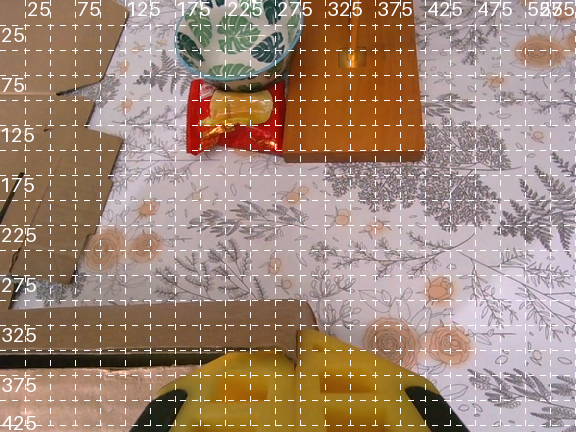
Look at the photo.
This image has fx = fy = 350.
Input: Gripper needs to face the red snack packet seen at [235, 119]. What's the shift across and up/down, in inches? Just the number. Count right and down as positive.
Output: [-2, -1]
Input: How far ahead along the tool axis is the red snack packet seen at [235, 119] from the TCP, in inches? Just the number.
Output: 10
